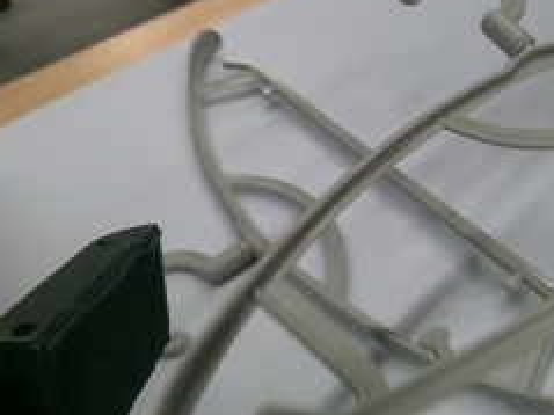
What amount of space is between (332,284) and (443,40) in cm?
27.9

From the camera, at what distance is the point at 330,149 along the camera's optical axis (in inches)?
13.89

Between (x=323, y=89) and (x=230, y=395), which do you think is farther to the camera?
(x=323, y=89)

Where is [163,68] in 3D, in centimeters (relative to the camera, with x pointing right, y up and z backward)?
(-9.6, 11.9, -44.7)

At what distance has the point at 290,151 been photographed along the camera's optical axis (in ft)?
1.166

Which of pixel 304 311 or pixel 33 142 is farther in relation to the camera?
pixel 33 142

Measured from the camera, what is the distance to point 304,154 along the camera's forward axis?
35.2cm

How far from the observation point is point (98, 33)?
1.774m

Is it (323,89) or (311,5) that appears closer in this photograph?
(323,89)

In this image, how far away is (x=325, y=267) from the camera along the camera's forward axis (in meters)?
0.283

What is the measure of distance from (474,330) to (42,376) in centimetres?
22.9

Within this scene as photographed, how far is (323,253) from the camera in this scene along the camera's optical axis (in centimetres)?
29.0

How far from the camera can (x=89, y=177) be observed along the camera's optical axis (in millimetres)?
360

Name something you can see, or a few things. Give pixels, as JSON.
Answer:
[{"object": "hanger", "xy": [390, 144]}]

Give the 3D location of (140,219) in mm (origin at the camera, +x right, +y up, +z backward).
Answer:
(-85, -8, -327)

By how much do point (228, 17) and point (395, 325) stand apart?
0.404 m

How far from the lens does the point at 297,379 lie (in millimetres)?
242

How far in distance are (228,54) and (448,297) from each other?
0.297 metres
